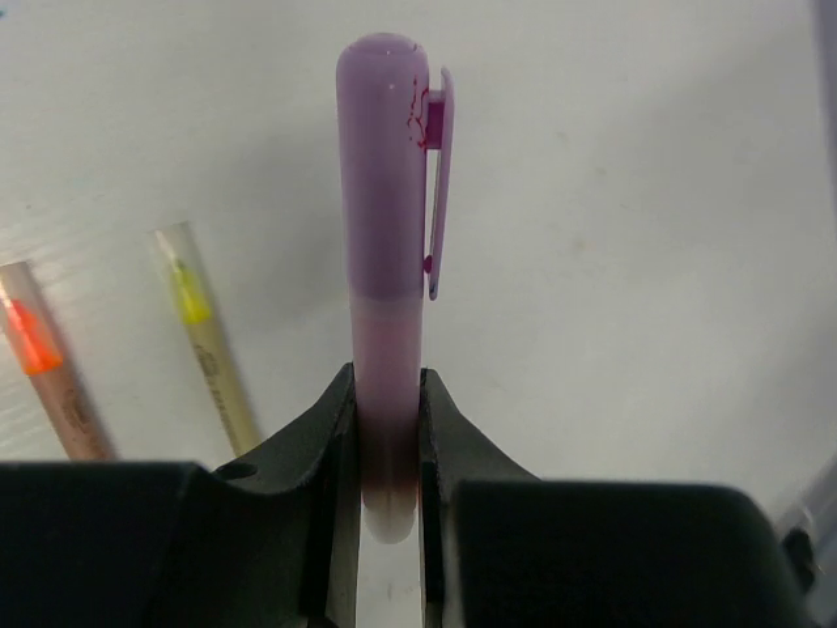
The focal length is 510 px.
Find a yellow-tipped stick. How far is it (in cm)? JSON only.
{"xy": [207, 343], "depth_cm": 21.4}
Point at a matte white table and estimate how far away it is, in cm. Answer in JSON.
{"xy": [628, 262], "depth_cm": 33.2}
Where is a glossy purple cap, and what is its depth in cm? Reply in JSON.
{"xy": [382, 157], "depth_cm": 7.8}
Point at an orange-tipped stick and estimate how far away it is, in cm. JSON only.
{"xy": [46, 373], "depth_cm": 18.7}
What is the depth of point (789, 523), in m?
0.473
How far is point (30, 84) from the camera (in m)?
0.177
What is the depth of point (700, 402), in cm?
38.8
